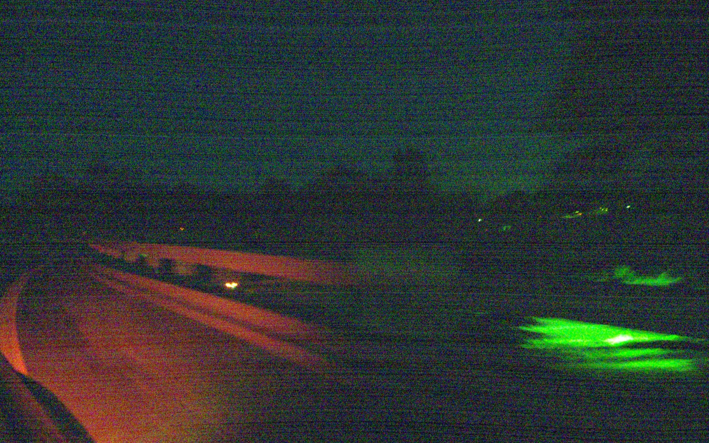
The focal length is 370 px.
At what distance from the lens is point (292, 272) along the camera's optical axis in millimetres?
55925

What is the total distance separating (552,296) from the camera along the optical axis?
923 cm

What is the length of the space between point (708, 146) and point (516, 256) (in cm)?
575

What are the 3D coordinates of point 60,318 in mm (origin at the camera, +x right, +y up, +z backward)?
(-6574, -2107, -8200)

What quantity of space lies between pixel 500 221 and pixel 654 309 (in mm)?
21514

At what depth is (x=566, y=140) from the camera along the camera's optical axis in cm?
1163

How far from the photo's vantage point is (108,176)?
76029 mm

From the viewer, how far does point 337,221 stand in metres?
54.1

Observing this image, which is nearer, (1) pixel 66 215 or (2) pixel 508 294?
(2) pixel 508 294

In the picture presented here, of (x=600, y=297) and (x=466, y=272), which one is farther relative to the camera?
(x=600, y=297)

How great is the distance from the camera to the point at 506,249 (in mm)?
9395

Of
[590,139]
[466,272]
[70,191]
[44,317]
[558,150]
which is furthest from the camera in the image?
[70,191]

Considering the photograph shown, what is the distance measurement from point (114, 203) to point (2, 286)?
64.7 metres

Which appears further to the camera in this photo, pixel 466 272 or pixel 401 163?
pixel 401 163

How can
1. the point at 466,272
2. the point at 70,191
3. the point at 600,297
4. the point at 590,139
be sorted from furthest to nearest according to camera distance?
1. the point at 70,191
2. the point at 600,297
3. the point at 590,139
4. the point at 466,272

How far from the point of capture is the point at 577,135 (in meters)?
10.3

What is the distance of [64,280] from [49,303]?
643 cm

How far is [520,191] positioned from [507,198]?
8.92 ft

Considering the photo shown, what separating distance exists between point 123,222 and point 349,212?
45818mm

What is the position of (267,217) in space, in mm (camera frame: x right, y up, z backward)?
(-15954, 707, -67985)

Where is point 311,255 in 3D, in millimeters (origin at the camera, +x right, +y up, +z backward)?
(-7875, -6093, -67257)

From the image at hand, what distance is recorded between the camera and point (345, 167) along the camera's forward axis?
63.3 meters

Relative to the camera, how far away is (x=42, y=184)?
6191cm
